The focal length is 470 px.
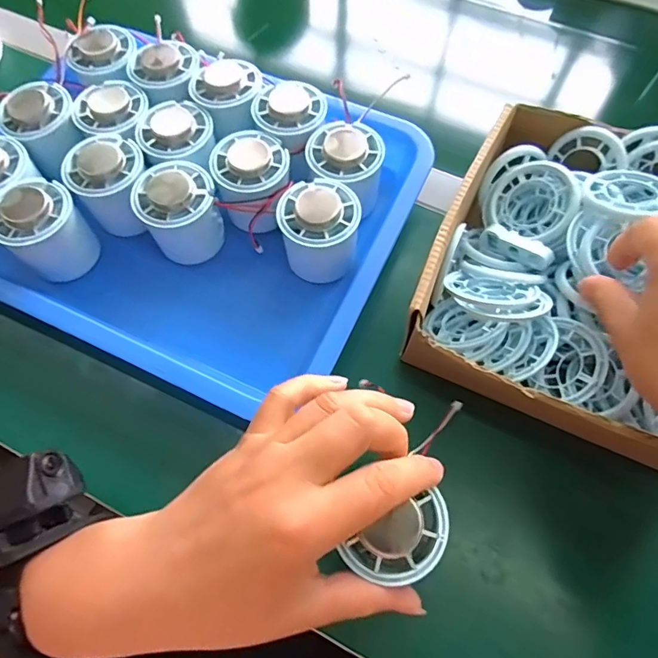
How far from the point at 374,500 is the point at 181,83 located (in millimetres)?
335

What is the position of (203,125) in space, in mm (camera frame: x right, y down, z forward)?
(-92, -149, 345)

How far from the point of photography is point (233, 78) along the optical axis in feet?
1.163

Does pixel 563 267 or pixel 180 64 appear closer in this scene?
pixel 563 267

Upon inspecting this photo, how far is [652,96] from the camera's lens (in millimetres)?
491

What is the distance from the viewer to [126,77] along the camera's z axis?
366 millimetres

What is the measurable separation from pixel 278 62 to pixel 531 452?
1.157 metres

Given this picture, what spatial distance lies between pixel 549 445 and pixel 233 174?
1.011ft

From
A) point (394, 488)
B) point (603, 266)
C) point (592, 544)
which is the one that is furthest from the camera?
point (592, 544)

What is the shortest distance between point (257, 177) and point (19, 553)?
25.2 centimetres

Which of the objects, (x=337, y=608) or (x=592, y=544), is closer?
(x=337, y=608)

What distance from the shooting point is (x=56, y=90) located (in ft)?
1.154

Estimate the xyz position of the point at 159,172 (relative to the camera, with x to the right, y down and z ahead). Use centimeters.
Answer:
(-11.6, -10.7, 32.1)

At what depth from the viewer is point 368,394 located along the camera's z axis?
0.231m

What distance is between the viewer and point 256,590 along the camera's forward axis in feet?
0.624

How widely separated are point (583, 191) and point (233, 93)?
0.256 m

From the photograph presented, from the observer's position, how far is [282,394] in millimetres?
235

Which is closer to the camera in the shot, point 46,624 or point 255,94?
point 46,624

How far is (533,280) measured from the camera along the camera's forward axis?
305 millimetres

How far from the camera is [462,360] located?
258 mm

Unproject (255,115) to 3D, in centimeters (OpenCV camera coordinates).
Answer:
(-5.4, -15.7, 34.7)

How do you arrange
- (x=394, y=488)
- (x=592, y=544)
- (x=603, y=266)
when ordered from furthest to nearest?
(x=592, y=544), (x=603, y=266), (x=394, y=488)

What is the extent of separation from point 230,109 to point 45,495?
0.281m
